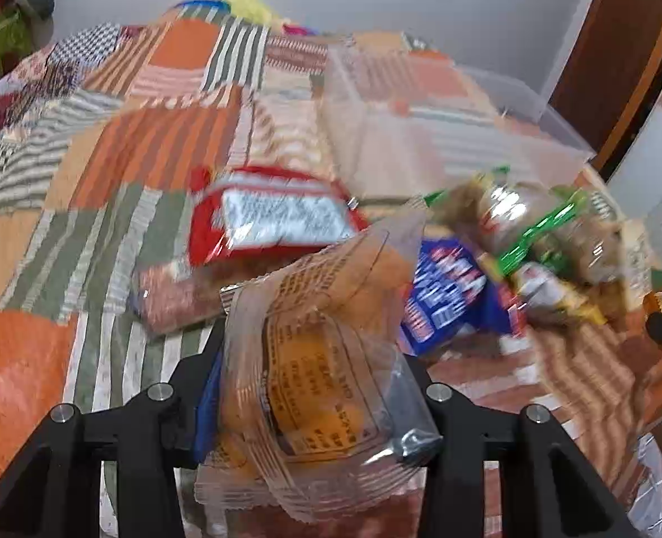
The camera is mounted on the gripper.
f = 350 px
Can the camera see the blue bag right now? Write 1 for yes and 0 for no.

1

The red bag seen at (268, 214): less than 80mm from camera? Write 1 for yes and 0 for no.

0

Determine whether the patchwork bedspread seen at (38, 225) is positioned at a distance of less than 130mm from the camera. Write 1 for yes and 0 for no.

0

